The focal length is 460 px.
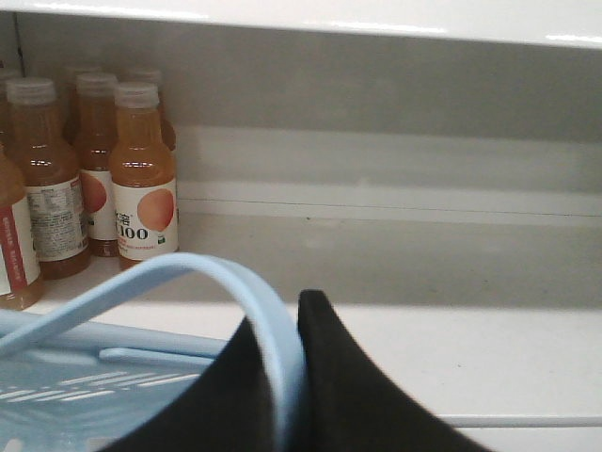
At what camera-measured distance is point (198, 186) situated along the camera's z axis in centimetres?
65.1

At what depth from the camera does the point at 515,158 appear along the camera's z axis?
2.097ft

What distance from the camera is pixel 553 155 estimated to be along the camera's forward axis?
64.0 cm

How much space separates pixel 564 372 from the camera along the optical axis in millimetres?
412

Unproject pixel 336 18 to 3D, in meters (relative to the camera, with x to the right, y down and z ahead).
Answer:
(0.021, -0.091, 0.224)

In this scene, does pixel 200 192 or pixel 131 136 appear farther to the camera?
pixel 200 192

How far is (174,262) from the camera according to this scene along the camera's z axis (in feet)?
0.39

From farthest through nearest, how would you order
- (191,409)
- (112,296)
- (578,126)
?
1. (578,126)
2. (112,296)
3. (191,409)

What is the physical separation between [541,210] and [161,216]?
1.741 ft

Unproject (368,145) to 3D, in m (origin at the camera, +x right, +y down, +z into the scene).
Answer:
(0.103, -0.084, 0.626)

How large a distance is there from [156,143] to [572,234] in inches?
23.03

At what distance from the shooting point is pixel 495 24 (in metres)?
0.22

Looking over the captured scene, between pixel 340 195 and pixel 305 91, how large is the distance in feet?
0.51

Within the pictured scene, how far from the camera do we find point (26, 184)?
43.8 centimetres

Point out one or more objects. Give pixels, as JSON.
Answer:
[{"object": "light blue basket", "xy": [85, 386]}]

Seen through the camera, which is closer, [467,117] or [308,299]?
[308,299]

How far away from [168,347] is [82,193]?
0.34 m

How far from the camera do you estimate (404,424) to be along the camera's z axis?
65mm
